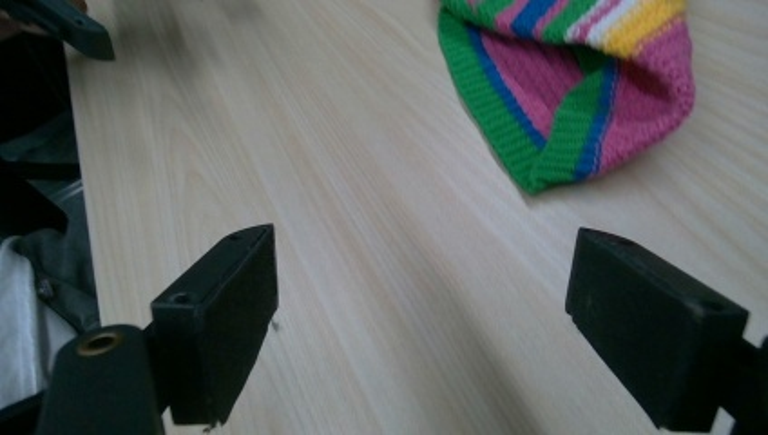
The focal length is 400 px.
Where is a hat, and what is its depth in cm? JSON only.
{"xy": [580, 82], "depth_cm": 19.0}
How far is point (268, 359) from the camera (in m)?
0.17
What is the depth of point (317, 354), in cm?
16.6
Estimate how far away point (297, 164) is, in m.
0.22
